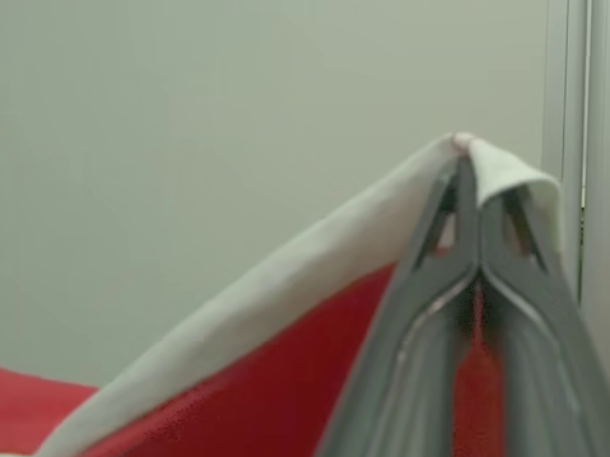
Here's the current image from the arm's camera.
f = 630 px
[request] whether pixel [322, 99] is farther from the viewer than pixel [531, 19]
Yes or no?
[reply] Yes.
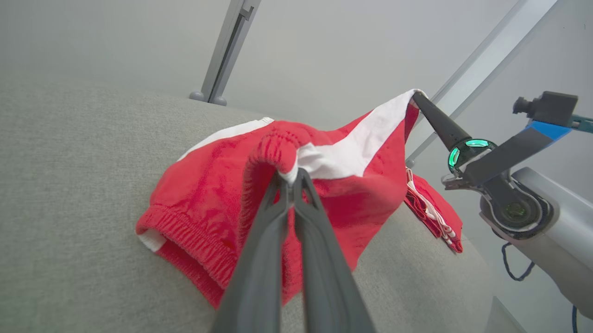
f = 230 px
[request] whether pixel [432, 151] is farther from the viewer than pixel [131, 34]
Yes or no?
[reply] Yes.
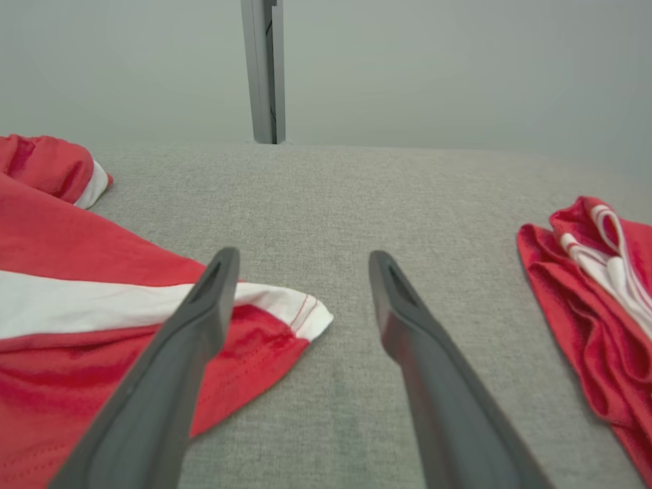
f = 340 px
[request] whether pixel [587, 66] is farther from the viewer than pixel [156, 254]
Yes or no?
[reply] Yes.
